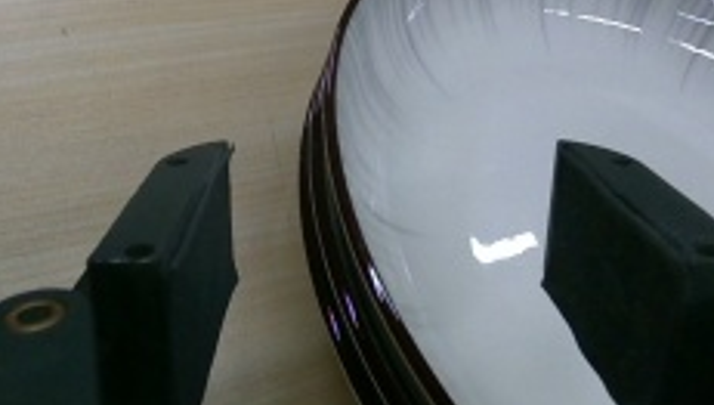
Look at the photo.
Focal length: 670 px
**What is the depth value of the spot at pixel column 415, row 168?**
About 16.8 cm from the camera.

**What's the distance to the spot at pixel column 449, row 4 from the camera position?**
The depth is 17.8 cm.

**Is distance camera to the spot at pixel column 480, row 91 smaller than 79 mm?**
no

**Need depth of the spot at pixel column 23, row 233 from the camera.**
14.1 cm or so.

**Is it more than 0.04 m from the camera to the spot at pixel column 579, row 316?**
yes

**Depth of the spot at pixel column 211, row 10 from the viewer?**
Maybe 19.6 cm.

